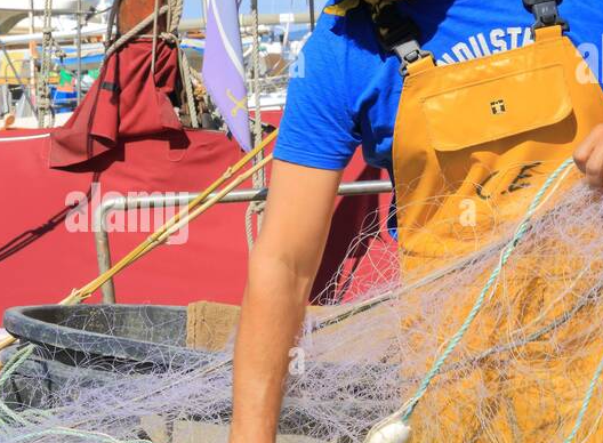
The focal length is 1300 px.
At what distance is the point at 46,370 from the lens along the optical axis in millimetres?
3515

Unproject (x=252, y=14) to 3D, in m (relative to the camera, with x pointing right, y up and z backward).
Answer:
(-0.30, 1.25, -7.92)

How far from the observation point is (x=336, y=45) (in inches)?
101

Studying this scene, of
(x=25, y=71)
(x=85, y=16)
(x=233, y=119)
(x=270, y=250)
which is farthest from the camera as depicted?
(x=25, y=71)

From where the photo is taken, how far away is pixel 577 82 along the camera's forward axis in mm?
2430

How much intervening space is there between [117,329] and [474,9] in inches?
77.5

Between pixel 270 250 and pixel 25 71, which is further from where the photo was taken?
pixel 25 71

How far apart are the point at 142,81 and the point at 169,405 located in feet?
12.5

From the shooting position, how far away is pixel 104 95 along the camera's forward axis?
6530 mm

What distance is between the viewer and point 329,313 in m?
3.01

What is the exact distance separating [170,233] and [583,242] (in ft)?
8.39

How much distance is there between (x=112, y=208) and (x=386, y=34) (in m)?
2.63

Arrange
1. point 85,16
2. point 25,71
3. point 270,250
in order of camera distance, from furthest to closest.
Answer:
1. point 25,71
2. point 85,16
3. point 270,250

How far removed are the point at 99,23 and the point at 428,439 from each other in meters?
17.5

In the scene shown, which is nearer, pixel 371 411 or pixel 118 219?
pixel 371 411

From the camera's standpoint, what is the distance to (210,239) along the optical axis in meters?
6.59

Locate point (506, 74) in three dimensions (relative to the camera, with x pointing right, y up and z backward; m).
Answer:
(0.37, 0.26, -2.43)

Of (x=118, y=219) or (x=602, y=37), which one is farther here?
(x=118, y=219)

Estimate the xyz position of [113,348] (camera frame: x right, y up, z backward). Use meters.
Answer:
(-0.46, -0.32, -3.18)

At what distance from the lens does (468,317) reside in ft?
8.18

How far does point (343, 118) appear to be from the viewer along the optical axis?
8.33ft

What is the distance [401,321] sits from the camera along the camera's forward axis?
2.65m

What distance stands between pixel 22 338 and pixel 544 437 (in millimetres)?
1583
